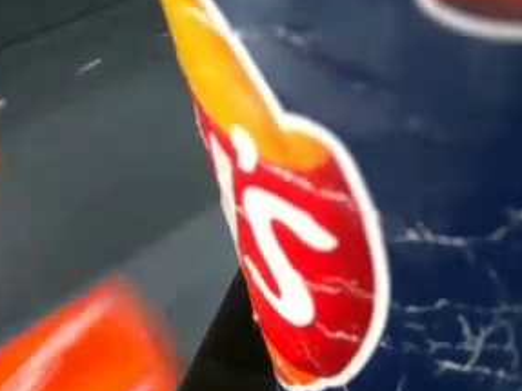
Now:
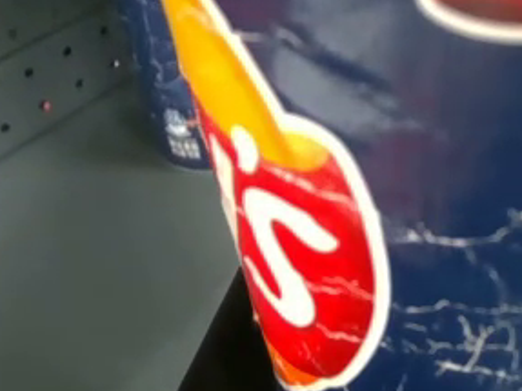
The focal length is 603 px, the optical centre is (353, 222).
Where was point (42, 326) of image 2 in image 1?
[153, 151]
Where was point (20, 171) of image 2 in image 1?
[139, 69]
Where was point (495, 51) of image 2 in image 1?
on the gripper
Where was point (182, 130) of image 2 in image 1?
hidden
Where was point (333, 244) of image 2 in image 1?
on the gripper
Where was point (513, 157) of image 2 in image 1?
on the gripper
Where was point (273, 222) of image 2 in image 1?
on the gripper
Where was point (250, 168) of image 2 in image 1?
on the gripper
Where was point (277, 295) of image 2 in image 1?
on the gripper
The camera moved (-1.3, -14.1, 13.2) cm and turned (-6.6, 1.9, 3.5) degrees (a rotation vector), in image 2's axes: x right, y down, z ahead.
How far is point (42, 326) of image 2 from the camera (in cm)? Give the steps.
Same point in image 1: (153, 151)
Lens distortion: small
With the camera's turn undone = (153, 151) rotated by (6.6, -1.9, -3.5) degrees = (120, 92)
Disparity in y = 92 − 326 = -234 px
Pixels from centre = 92 − 222 = -130 px
Depth = (focal length × move down − pixels from centre × move ahead) / disparity = (603 × (-14.1) − (-130) × 13.2) / (-234) = (-8502.3 − (-1716)) / (-234) = -6786.3 / (-234) = 29.0 cm
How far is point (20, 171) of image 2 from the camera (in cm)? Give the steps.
Same point in image 1: (139, 69)
Lens distortion: small
With the camera's turn undone = (139, 69) rotated by (6.6, -1.9, -3.5) degrees = (96, 5)
Disparity in y = 5 − 171 = -166 px
Pixels from centre = 5 − 222 = -217 px
Depth = (focal length × move down − pixels from centre × move ahead) / disparity = (603 × (-14.1) − (-217) × 13.2) / (-166) = (-8502.3 − (-2864.4)) / (-166) = -5637.9 / (-166) = 34.0 cm
